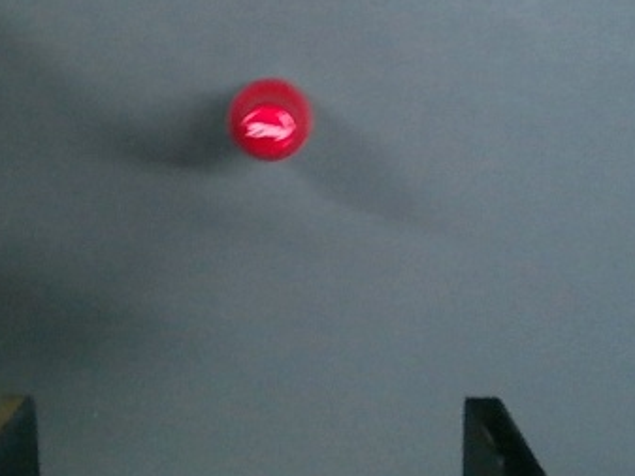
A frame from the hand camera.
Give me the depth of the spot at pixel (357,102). 22.2 inches
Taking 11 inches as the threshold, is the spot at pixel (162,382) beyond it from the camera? yes
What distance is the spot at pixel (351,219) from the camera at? 23.0 inches
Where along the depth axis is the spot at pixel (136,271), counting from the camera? 22.9 inches
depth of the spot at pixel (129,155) 22.1 inches
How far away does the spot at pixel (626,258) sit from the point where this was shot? 23.9 inches
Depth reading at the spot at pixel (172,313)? 23.3 inches
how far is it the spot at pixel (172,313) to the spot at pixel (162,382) 2.4 inches
